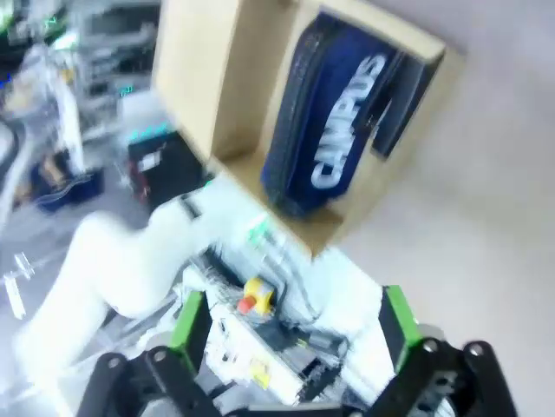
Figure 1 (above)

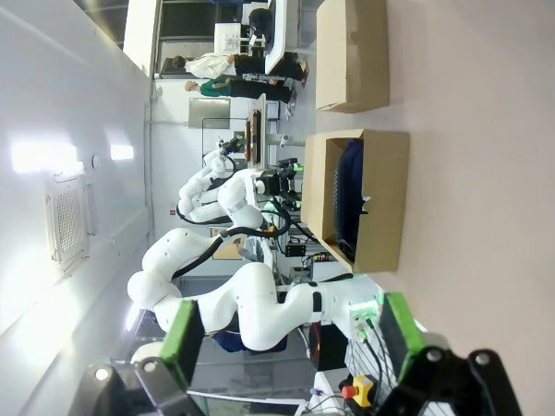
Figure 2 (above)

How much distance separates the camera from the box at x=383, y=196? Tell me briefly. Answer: I'd estimate 53.1 centimeters.
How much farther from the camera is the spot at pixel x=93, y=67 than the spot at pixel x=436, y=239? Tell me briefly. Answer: The gap is 257.1 centimeters.
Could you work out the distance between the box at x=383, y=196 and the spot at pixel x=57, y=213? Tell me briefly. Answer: That's roughly 276.7 centimeters.
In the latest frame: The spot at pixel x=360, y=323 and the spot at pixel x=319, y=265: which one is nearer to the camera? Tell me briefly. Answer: It's the spot at pixel x=360, y=323.
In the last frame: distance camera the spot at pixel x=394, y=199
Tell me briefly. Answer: It's roughly 53.2 centimeters from the lens.
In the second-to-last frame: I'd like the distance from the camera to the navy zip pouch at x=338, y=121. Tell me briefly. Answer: I'd say 26.2 centimeters.
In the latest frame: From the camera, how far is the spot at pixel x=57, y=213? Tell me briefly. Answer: I'd estimate 239.3 centimeters.
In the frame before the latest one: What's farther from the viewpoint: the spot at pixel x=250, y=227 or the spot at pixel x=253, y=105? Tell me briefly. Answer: Farther: the spot at pixel x=250, y=227
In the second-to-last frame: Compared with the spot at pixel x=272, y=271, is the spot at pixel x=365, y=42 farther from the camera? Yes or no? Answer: no
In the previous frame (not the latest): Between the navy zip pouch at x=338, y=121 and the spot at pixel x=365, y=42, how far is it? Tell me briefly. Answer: 7.4 centimeters or so.
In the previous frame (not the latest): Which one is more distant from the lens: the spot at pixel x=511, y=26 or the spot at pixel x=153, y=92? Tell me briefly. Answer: The spot at pixel x=153, y=92 lies farther out.
